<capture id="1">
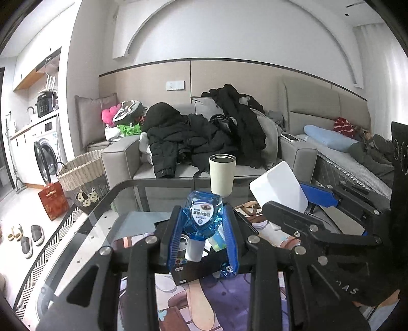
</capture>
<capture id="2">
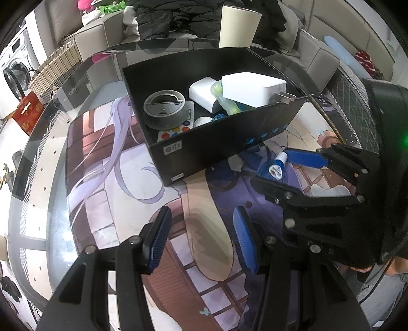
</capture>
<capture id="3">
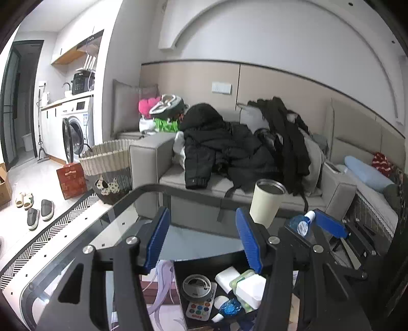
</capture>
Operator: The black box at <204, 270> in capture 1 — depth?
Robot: 24.0 centimeters.
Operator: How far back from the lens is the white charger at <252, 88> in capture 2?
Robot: 11.6 centimeters.
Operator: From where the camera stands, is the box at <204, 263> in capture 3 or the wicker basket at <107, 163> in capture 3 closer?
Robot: The box.
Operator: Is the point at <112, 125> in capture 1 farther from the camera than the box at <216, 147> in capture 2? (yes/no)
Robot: Yes.
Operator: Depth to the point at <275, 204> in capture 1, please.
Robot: 11.1 centimeters.
